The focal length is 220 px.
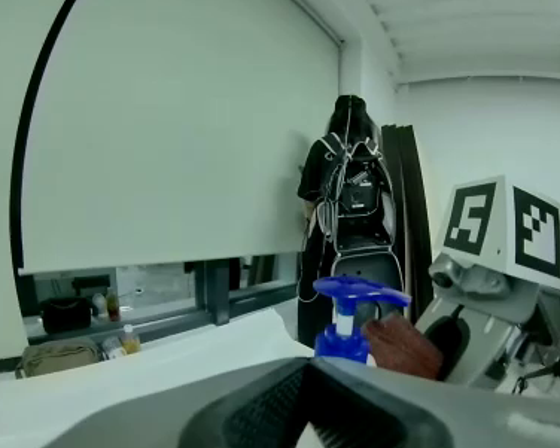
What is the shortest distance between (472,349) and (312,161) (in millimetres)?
1023

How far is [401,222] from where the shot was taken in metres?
1.439

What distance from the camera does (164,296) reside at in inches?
94.39

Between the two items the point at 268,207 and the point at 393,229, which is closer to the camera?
the point at 393,229

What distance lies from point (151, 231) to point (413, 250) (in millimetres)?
1526

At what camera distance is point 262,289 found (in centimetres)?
146.8

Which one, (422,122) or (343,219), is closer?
(343,219)

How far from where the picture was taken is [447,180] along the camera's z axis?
184.4 centimetres

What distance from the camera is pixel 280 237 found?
4.104ft

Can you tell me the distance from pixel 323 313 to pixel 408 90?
2513 millimetres

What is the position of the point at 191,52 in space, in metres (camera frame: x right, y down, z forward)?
(-0.384, -0.727, 0.815)

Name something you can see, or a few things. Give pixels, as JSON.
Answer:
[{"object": "blue pump", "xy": [352, 308]}]

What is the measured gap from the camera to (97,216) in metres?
0.650

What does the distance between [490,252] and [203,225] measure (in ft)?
3.082

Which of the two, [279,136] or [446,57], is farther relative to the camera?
[446,57]

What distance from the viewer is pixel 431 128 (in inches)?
76.38

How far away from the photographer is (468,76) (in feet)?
5.251

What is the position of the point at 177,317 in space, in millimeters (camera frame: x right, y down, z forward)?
(-525, 465, 1037)
